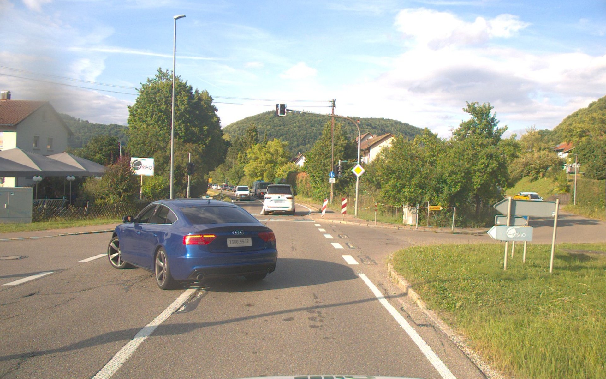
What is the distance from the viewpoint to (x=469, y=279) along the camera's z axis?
345 inches

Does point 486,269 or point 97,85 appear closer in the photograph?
point 486,269

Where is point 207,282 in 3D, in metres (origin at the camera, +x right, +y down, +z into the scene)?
(-1.67, 1.52, 8.47)

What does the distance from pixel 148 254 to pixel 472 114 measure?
23281 mm

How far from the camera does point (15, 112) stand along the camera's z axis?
161 ft

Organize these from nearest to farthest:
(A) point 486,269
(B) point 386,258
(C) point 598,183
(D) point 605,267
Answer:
1. (A) point 486,269
2. (B) point 386,258
3. (D) point 605,267
4. (C) point 598,183

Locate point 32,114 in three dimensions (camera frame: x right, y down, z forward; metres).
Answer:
(-26.42, -6.60, 48.83)

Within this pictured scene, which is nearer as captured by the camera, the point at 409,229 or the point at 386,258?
the point at 386,258

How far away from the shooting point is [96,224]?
71.6 feet

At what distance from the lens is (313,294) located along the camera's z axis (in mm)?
7732

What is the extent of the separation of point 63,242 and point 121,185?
38.0 ft

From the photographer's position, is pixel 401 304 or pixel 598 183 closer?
pixel 401 304

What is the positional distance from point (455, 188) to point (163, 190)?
73.0 feet

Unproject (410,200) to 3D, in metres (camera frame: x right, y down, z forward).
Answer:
(5.36, 0.71, 26.79)

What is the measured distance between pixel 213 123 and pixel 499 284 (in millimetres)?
64853

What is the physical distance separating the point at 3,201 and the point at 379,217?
62.1ft

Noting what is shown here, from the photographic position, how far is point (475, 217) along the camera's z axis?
2783cm

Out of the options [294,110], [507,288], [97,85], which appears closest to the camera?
[507,288]

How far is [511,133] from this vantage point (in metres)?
28.1

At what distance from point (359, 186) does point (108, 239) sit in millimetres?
29662

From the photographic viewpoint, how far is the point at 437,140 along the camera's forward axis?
2797 cm

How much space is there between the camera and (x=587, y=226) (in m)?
29.8

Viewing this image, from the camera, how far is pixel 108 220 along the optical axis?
24.1 meters
